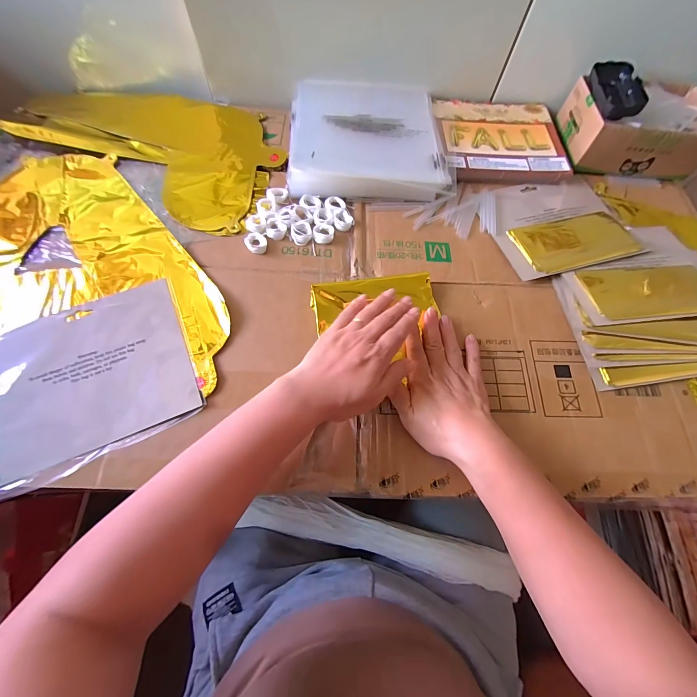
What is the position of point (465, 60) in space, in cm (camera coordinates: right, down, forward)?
(21.3, -52.3, 60.2)

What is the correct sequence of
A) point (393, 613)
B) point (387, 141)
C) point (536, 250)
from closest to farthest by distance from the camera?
point (393, 613) → point (536, 250) → point (387, 141)

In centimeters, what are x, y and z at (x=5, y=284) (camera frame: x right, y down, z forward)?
(-40.3, -7.5, 39.0)

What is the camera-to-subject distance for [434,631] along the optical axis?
1.131 feet

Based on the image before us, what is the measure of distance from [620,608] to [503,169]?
51.1 centimetres

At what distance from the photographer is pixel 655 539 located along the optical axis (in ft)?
1.979

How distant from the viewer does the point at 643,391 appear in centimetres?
37.8

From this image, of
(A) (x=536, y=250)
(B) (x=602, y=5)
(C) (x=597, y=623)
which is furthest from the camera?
(B) (x=602, y=5)

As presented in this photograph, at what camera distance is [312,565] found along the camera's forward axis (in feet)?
1.361

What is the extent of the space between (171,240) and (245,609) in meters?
0.445

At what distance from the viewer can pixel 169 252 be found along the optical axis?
40.8cm

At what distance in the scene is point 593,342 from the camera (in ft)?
1.239

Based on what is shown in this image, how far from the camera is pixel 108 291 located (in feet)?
1.274

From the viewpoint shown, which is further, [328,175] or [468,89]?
[468,89]

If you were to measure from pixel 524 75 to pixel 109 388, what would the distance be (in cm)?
73.8

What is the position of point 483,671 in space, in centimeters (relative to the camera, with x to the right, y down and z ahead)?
(14.1, 33.9, 34.9)

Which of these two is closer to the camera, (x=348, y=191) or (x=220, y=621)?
(x=220, y=621)

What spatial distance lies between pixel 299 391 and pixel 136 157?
45.8 cm

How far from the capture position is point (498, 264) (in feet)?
1.412

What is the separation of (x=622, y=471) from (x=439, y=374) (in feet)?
0.710

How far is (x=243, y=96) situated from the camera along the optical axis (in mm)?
573

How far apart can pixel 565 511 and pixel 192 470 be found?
29.1cm

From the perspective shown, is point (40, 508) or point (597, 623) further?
point (40, 508)
